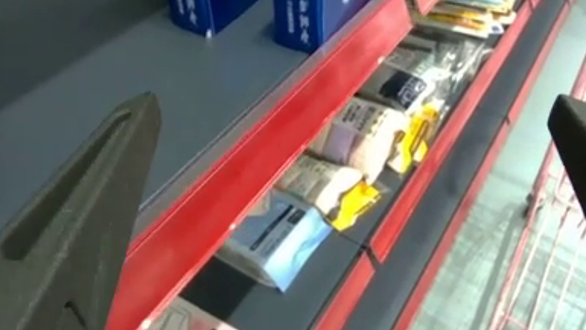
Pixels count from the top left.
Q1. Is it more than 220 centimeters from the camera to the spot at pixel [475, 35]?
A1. no

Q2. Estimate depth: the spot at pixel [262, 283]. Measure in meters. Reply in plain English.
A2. The spot at pixel [262, 283] lies at roughly 0.707 meters from the camera.

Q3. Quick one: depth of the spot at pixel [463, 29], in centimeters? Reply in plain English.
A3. The distance between the lens and the spot at pixel [463, 29] is 106.9 centimeters.

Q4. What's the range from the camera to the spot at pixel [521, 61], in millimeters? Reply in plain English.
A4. Along the camera's viewing axis, the spot at pixel [521, 61] is 1593 millimeters out.

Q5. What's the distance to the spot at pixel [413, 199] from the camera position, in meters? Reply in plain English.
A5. Relative to the camera, the spot at pixel [413, 199] sits at a depth of 0.839 meters.

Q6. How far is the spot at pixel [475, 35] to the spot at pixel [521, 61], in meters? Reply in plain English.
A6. The spot at pixel [475, 35] and the spot at pixel [521, 61] are 0.641 meters apart.

